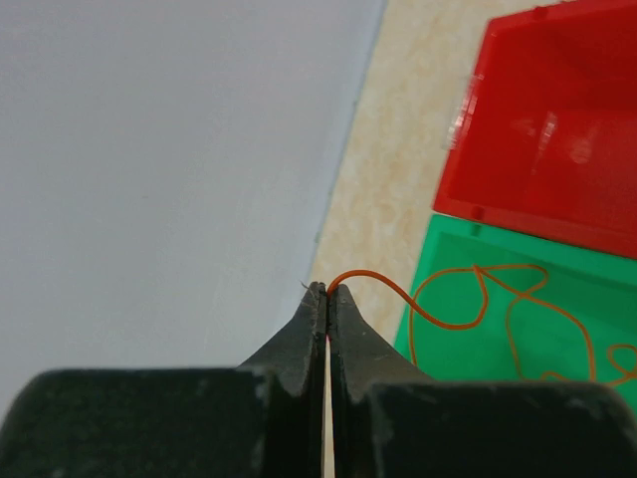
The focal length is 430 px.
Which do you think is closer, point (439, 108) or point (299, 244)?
point (439, 108)

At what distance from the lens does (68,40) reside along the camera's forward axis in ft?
1.161

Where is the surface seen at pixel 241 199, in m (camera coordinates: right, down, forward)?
(-0.083, -0.043, 0.469)

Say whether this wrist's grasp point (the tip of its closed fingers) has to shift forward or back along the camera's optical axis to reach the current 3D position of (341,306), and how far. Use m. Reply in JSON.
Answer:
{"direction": "back", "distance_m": 0.031}

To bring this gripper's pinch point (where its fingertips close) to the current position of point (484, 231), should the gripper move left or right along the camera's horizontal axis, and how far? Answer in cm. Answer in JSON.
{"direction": "right", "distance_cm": 8.7}

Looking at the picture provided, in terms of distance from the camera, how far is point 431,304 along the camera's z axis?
0.269 m

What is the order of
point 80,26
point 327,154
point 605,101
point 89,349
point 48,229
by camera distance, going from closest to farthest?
point 605,101
point 80,26
point 48,229
point 89,349
point 327,154

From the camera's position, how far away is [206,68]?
0.415 m

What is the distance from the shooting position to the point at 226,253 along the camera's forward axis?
0.477 metres

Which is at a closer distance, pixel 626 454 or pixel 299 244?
pixel 626 454

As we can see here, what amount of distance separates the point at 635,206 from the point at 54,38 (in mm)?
434

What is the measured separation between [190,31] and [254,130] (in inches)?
4.30

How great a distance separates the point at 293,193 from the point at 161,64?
18.9 centimetres

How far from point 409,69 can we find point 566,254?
282 millimetres

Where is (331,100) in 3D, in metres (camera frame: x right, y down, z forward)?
(0.016, -0.160, 0.494)

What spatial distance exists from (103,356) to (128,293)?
2.71 inches

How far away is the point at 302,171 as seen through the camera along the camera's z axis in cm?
50.0

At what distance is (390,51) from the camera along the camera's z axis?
1.459 ft

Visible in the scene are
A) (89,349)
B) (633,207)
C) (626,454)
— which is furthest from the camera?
(89,349)

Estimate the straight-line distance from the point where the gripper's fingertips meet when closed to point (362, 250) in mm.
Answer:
285

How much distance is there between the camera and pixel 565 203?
0.886 feet

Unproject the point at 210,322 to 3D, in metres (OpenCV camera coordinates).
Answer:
(-0.122, 0.094, 0.489)

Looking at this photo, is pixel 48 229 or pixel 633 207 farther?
pixel 48 229

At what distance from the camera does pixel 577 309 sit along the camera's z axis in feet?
0.840

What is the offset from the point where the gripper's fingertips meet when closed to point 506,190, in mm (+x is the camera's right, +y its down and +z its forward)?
(120, -51, 131)

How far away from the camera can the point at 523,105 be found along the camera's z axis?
0.887ft
